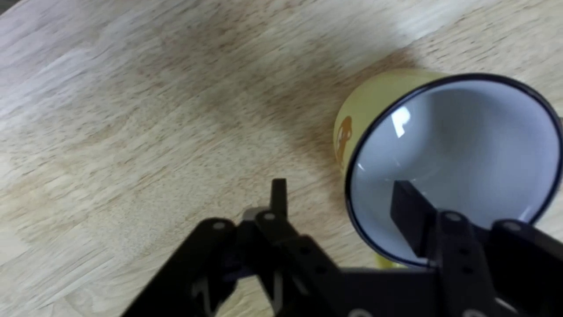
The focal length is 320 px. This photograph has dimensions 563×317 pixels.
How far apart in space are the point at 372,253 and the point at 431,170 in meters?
0.087

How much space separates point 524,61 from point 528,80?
0.013 m

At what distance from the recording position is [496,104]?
0.153 metres

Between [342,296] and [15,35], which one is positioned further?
[15,35]

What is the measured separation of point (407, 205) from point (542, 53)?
5.91 inches

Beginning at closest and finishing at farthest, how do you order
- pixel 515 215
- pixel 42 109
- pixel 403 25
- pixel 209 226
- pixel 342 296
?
pixel 342 296 < pixel 209 226 < pixel 515 215 < pixel 403 25 < pixel 42 109

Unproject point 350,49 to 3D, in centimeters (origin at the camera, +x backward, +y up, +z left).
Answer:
(-20.5, 7.0, -4.3)

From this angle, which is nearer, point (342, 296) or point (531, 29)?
point (342, 296)

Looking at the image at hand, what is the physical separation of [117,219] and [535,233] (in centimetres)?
25.9

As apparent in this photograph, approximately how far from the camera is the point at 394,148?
223mm

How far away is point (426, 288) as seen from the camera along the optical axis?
0.293 feet

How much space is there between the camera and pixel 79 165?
236 millimetres

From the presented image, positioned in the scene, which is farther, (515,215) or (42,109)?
(42,109)

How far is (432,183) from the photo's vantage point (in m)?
0.218

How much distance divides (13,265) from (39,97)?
6.01 inches

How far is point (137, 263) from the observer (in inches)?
10.56

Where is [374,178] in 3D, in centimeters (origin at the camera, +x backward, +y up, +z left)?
(-22.5, -1.3, -6.4)

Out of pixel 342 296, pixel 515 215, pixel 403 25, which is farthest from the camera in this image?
pixel 403 25

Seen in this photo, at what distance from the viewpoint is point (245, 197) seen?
245 mm

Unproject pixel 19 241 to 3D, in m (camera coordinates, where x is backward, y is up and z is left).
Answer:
(-0.260, -0.065, 0.212)

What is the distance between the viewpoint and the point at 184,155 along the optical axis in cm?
23.2

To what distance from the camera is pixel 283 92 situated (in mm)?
215

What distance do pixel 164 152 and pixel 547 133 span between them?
219 millimetres
